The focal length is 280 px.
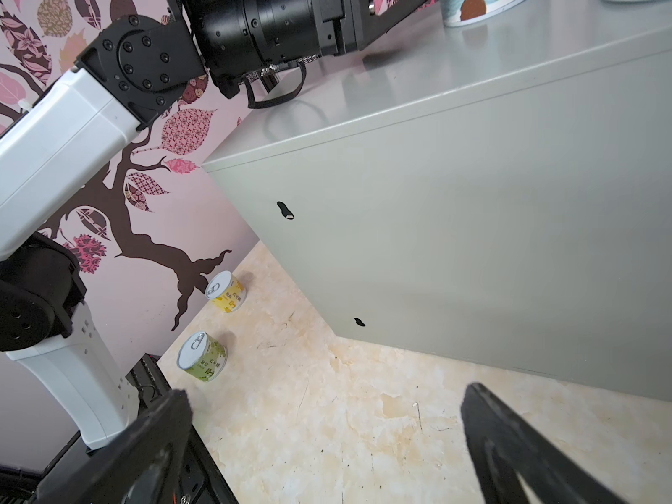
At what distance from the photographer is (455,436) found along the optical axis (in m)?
0.357

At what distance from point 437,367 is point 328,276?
0.668ft

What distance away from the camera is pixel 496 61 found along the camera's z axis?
0.156 metres

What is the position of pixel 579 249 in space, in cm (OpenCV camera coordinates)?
(16.9, -0.2, 20.5)

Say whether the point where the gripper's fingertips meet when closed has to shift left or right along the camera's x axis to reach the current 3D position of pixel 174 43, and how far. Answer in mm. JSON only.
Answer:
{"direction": "left", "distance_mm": 118}

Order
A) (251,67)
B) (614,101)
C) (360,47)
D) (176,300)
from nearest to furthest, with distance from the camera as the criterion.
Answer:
(614,101), (360,47), (251,67), (176,300)

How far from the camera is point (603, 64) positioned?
12.9 centimetres

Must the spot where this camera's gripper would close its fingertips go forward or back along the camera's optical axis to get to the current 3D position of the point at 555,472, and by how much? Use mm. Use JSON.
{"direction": "back", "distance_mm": 33}

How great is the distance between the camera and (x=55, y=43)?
0.495m

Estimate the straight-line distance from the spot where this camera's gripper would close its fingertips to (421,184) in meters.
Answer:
0.161

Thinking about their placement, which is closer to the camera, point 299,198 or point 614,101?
point 614,101

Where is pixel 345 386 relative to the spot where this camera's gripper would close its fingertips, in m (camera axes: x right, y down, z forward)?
(0.019, 0.149, 0.355)

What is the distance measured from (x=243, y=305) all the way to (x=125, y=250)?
30.3 centimetres

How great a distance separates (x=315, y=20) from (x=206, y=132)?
636 millimetres

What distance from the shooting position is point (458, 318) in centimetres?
32.6

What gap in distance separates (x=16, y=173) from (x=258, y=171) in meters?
0.188

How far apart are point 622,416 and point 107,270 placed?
2.915 feet

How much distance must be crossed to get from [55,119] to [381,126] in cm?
24.6

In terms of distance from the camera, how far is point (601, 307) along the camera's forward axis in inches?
9.39

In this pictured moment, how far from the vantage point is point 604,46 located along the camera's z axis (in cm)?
12.5

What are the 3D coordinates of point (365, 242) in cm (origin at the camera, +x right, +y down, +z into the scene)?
(2.8, -0.9, 28.3)

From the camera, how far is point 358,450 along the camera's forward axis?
39.0 cm

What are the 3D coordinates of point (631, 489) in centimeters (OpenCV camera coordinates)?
(27.0, 20.3, 28.1)

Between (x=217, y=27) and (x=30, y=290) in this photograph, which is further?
(x=30, y=290)

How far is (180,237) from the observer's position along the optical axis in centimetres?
73.3

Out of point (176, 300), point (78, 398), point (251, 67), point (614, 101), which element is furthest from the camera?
point (176, 300)

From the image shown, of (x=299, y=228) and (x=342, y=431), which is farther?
(x=342, y=431)
